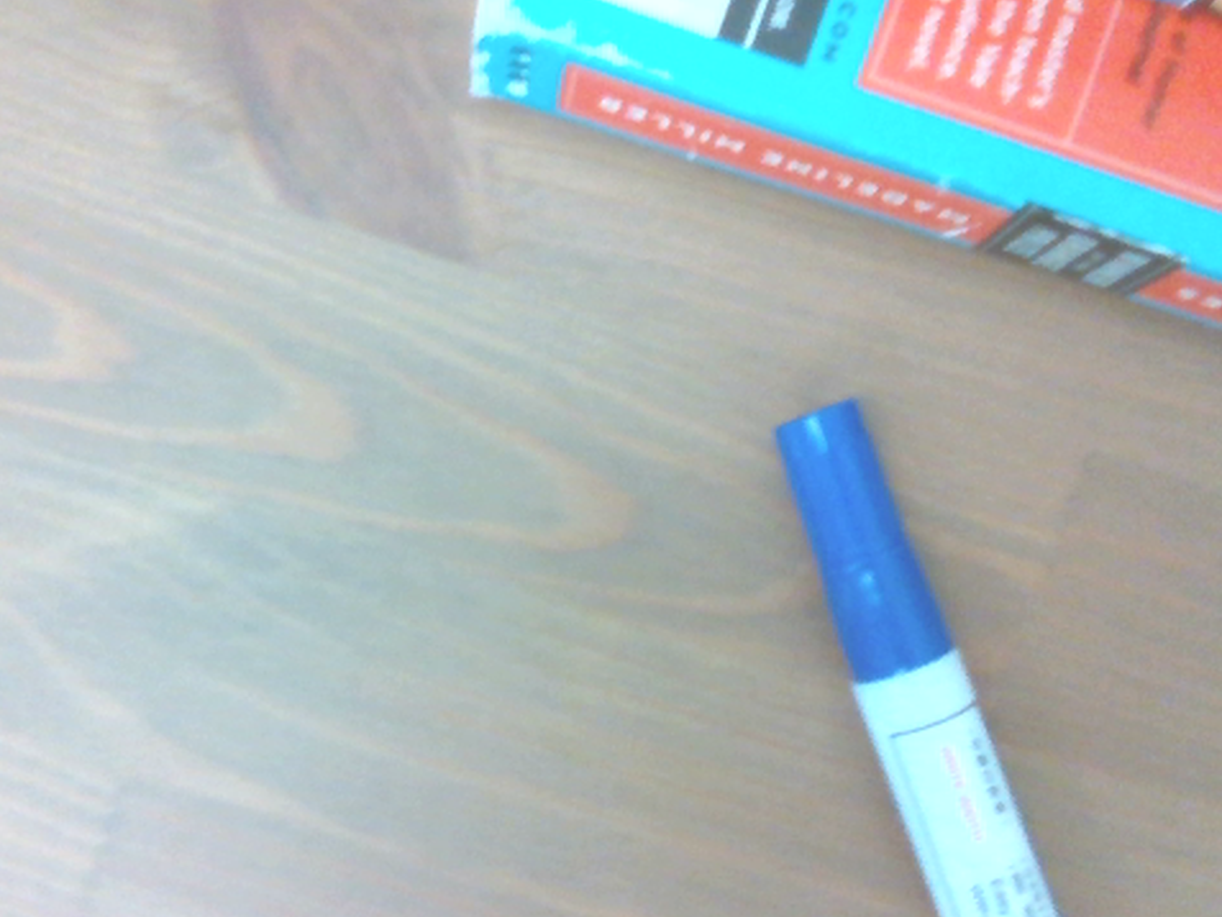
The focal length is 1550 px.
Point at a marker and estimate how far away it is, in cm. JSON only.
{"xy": [913, 687], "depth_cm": 22.5}
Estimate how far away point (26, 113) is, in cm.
24.2
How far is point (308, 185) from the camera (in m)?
0.241
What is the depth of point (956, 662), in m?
0.227
